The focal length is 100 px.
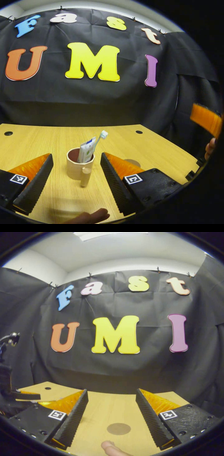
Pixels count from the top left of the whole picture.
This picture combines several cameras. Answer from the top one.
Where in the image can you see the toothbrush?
[102, 135]

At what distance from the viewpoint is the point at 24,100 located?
0.40m

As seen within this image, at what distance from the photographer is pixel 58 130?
20.04 inches

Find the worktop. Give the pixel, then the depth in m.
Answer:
(29, 143), 0.306 m

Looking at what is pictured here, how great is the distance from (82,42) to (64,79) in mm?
309

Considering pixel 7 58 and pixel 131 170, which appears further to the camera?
pixel 7 58

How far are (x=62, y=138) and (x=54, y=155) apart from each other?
0.494ft

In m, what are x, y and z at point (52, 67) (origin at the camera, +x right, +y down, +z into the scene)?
(-0.313, -0.295, 0.436)

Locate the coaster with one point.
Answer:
(132,162)

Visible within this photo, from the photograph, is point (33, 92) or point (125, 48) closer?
point (33, 92)

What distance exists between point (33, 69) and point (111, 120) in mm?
626

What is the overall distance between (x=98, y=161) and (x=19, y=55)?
802 millimetres

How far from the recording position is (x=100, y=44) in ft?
1.66

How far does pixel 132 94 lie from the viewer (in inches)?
27.10

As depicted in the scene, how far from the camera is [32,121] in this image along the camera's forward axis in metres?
0.46

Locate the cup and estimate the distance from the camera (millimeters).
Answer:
(77, 165), 185 millimeters

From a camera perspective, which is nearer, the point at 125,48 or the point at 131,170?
the point at 131,170

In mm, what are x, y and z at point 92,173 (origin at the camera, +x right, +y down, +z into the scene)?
(-46, 224, 262)

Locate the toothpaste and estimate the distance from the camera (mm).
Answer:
(86, 150), 177 mm

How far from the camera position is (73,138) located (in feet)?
1.50

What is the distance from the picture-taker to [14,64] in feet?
1.04

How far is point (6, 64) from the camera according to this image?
27.7 cm
